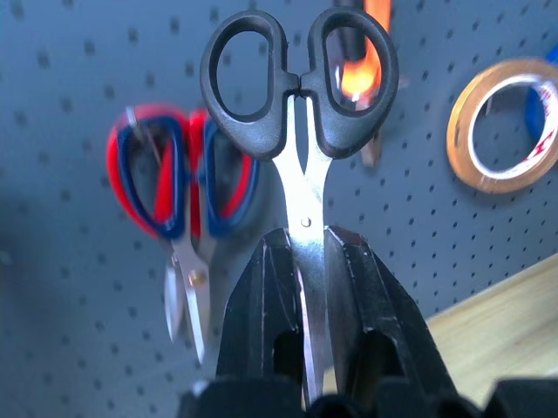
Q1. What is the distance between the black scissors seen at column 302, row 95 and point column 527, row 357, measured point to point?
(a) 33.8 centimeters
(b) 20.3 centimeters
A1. a

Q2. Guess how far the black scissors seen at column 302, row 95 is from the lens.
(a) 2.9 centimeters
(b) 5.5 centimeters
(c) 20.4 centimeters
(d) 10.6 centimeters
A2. d

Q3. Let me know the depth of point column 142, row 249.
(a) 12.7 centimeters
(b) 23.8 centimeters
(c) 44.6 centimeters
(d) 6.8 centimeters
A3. b

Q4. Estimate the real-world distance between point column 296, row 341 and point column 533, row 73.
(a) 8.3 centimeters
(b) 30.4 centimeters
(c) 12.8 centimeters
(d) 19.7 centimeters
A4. b

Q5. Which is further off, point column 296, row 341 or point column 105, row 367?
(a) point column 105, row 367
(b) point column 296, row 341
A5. a

